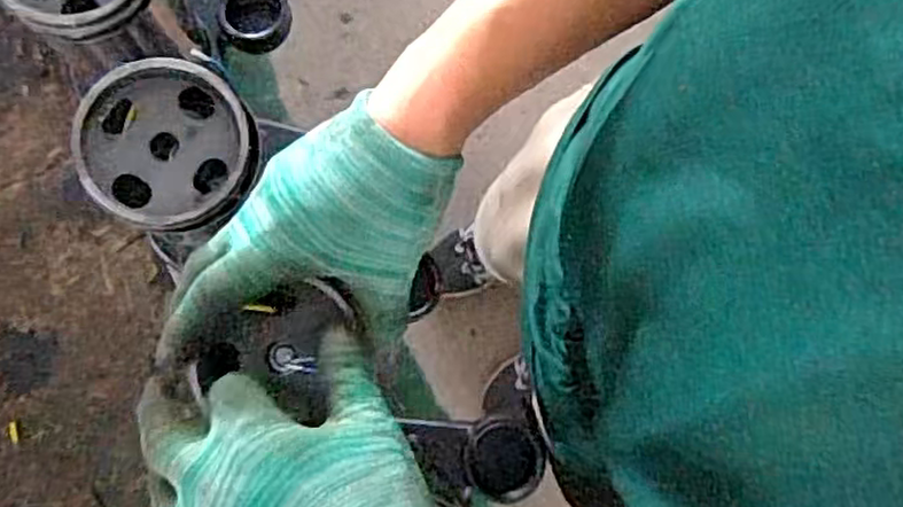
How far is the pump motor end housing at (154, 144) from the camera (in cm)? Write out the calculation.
Opposite edges: (71, 144), (258, 144)
Physical size ≈ 10.1 cm
Apparent size = 258 - 71 = 187 px
Focal length ≈ 770 px
Distance from the camera = focal length × physical size / apparent size = 770 × 10.1 / 187 = 41.6 cm
